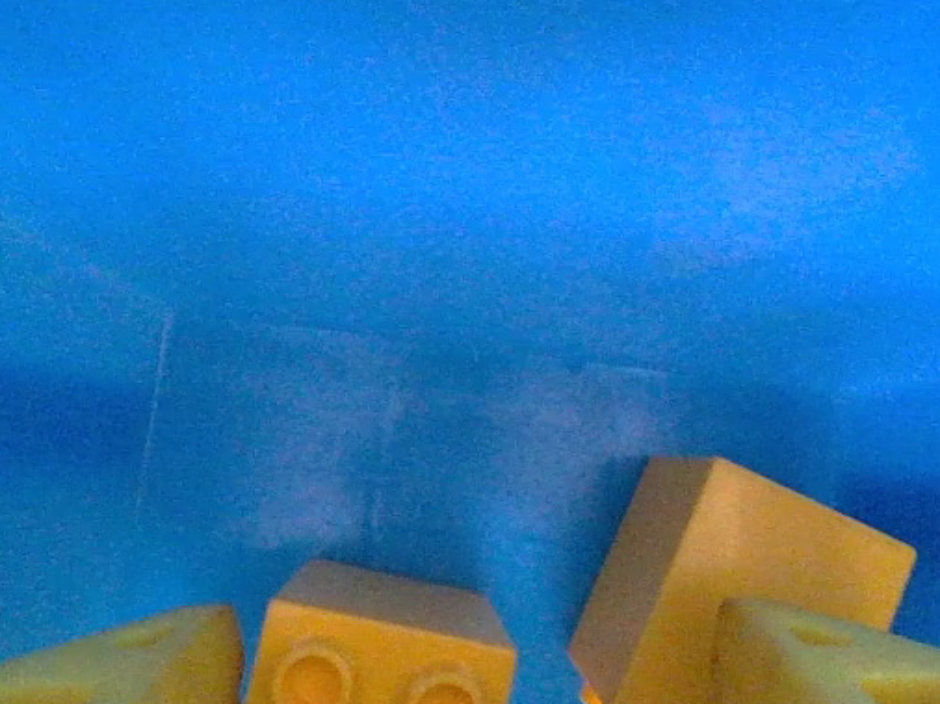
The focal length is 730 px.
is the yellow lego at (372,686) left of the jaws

Yes

